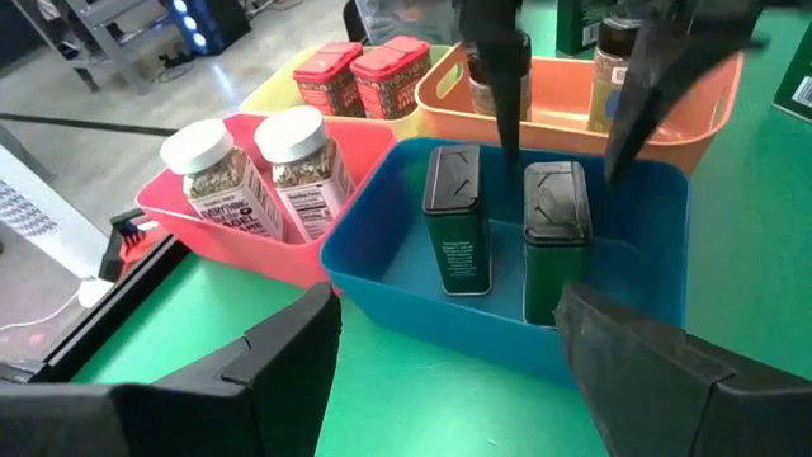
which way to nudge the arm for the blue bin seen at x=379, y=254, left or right left
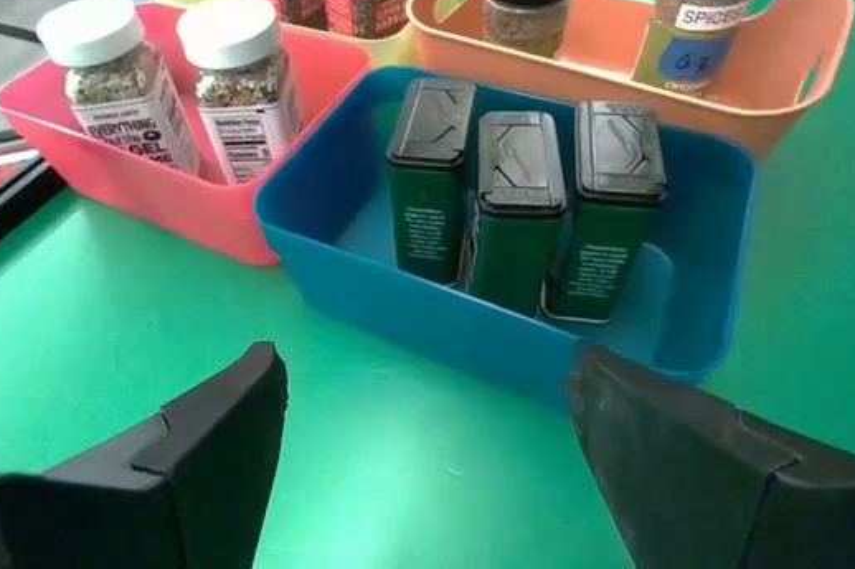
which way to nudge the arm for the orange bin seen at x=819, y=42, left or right right
